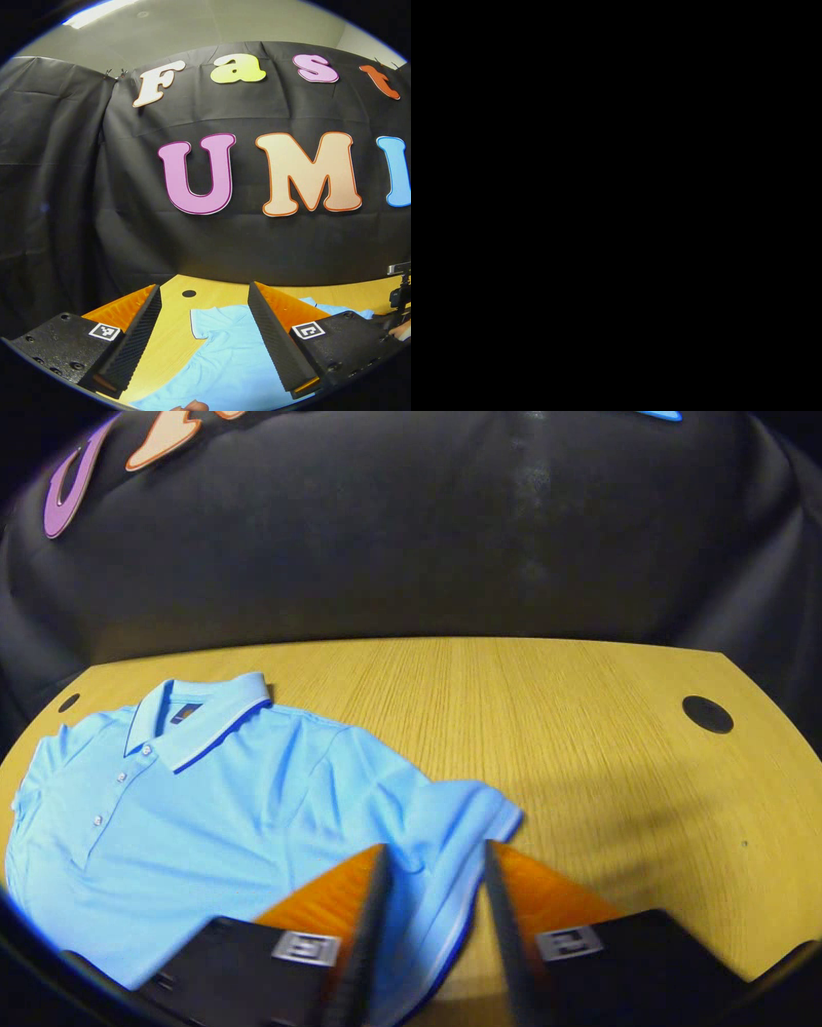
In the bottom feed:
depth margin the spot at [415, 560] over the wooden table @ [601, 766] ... 101 mm
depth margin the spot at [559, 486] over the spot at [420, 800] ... 31 mm
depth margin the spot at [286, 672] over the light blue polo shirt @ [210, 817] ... 138 mm
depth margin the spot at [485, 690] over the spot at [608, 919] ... 184 mm
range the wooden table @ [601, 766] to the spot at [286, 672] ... 284 mm
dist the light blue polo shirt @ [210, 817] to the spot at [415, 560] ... 291 mm
